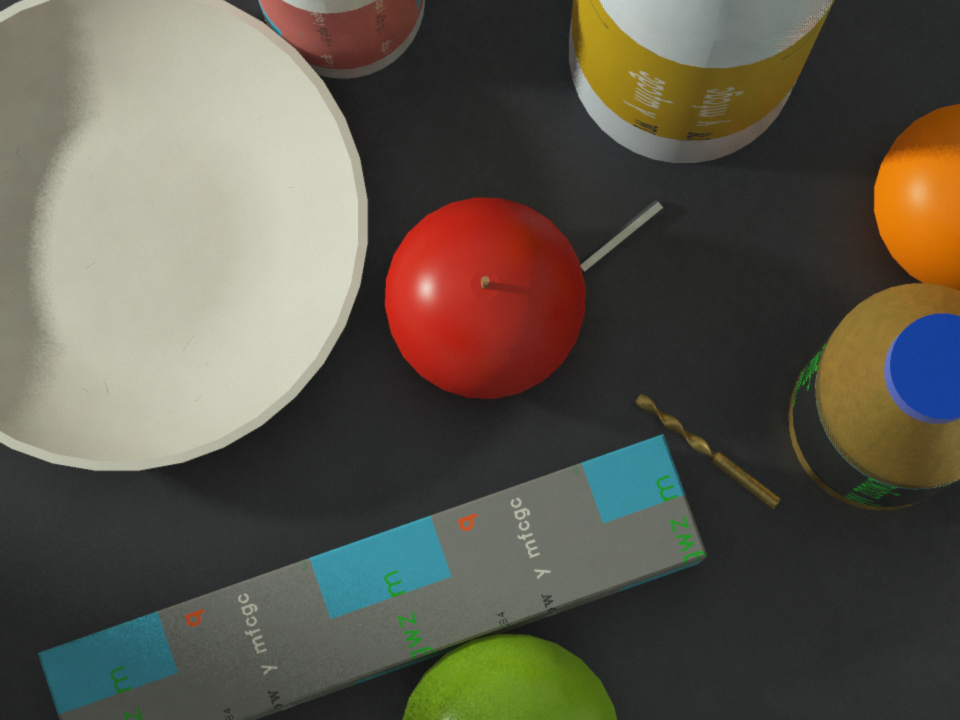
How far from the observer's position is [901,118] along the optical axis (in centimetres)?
106.4

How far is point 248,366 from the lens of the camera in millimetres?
1041

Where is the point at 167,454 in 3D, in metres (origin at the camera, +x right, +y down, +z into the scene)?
(-0.098, 0.030, 1.017)

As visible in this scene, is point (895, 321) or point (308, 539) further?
point (308, 539)

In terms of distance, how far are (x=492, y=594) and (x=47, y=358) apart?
16.8cm

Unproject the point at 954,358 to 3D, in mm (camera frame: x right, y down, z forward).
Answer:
(133, 0, 908)

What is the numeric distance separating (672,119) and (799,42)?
0.266ft

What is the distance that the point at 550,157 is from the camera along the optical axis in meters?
1.063

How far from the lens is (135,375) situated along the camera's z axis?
1049 mm

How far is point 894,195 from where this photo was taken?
1.017 metres

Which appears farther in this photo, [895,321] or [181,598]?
[181,598]

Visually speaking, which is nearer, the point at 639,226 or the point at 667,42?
the point at 667,42

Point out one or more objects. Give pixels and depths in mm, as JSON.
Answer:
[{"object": "box", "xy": [389, 597], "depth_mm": 1001}, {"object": "bowl", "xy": [164, 228], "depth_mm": 1056}]

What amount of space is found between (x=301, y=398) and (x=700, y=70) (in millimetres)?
205

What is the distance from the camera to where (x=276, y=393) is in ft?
3.356

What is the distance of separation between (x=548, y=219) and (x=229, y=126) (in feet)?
0.370

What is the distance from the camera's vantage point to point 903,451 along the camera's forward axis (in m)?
0.936

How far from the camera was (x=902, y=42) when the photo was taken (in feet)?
3.501
